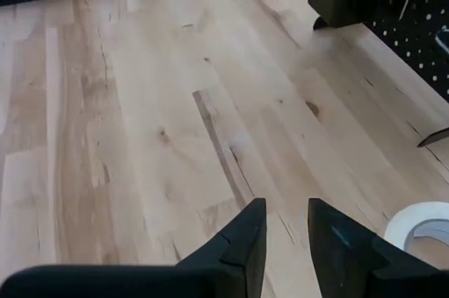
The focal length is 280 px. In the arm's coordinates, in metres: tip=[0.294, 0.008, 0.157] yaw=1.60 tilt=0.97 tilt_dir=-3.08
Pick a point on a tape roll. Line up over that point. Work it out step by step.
Tape roll: at (439, 220)
Spot straight below the gripper: (281, 290)
Gap right in the picture: about 0.138 m
Gap up in the picture: about 0.050 m
Picture right, in the arm's axes = (cos(yaw), sin(yaw)) = (cos(1.60), sin(1.60)) = (-0.029, 1.000)
Picture up, in the arm's axes = (-sin(yaw), cos(yaw)) = (-1.000, -0.029)
Move = gap right * picture right + gap up * picture up = 0.138 * (-0.029, 1.000) + 0.050 * (-1.000, -0.029) = (-0.054, 0.137) m
Goal = tip + move = (0.294, 0.008) + (-0.054, 0.137) = (0.240, 0.145) m
Distance to move = sqrt((-0.054)^2 + 0.137^2) = 0.147 m
Lined up before the move (within 0.02 m)? 0.147 >= 0.02, so no
